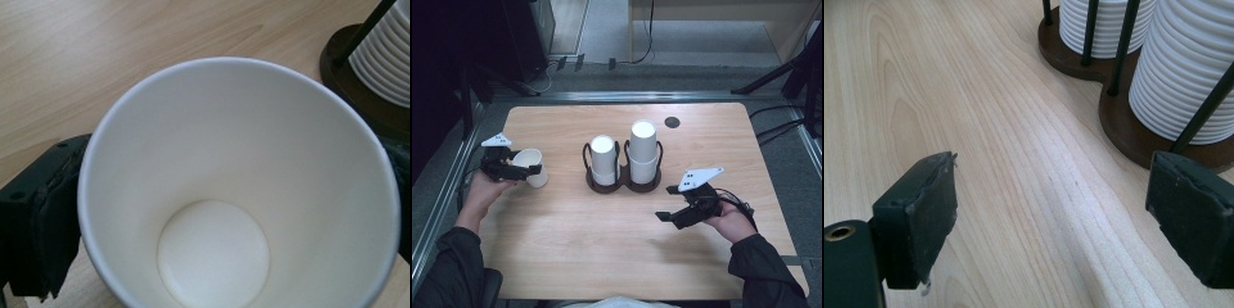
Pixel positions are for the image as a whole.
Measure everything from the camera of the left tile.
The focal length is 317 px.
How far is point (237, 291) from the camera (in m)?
0.112
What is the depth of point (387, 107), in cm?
20.6
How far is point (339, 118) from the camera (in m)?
0.087
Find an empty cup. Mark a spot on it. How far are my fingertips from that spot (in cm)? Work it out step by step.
Where the fingertips would meet: pixel (221, 167), depth ≈ 11.4 cm
Empty cup: pixel (229, 153), depth ≈ 11.0 cm
Forward = object depth − fingertip depth = 11.0 − 11.4 = -0.4 cm
Right of the fingertips ≈ 0.2 cm
Down from the fingertips ≈ -0.5 cm
Straight-line distance = √(forward² + right² + down²) = √((-0.4)² + 0.2² + (-0.5)²) = 0.7 cm
